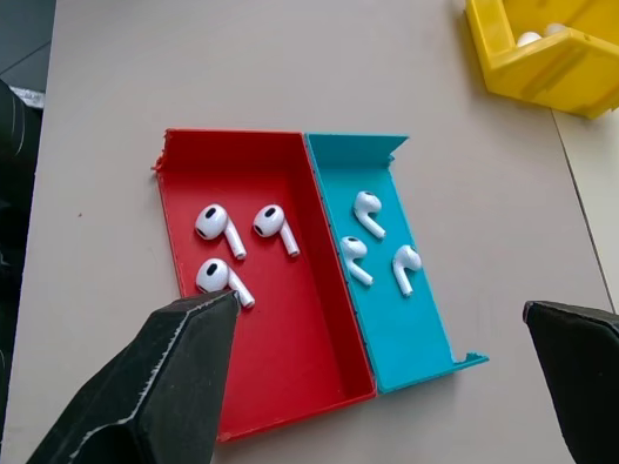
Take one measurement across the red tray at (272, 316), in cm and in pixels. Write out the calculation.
Physical span: about 14.8 cm
Opposite edges: (226, 132), (298, 418)
Apparent span = sqrt((298 - 226)^2 + (418 - 132)^2) = 295 px
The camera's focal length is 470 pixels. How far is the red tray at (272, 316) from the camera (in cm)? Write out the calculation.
Depth = focal length * physical span / apparent span = 470 * 14.8 / 295 = 23.6 cm
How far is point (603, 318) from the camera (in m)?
0.08
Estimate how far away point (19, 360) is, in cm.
19.2
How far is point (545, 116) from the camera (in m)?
0.41
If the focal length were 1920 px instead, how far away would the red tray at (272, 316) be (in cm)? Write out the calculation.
Depth = focal length * physical span / apparent span = 1920 * 14.8 / 295 = 96.3 cm
